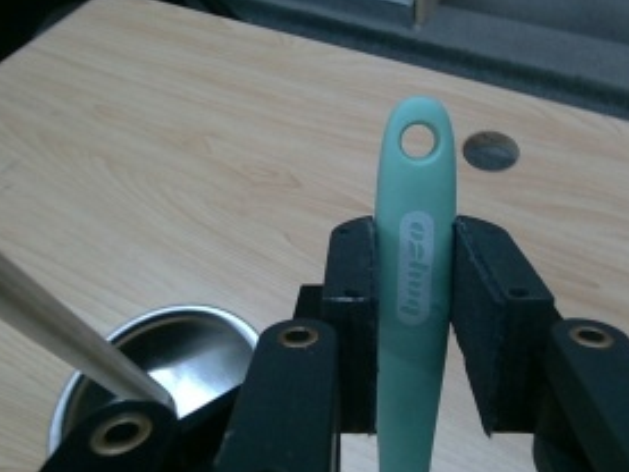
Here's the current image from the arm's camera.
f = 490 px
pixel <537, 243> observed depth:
0.36 m
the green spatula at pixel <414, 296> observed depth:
0.10 m
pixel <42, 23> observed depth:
1.59 m
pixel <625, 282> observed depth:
0.33 m
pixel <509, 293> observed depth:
0.07 m
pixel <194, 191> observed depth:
0.44 m
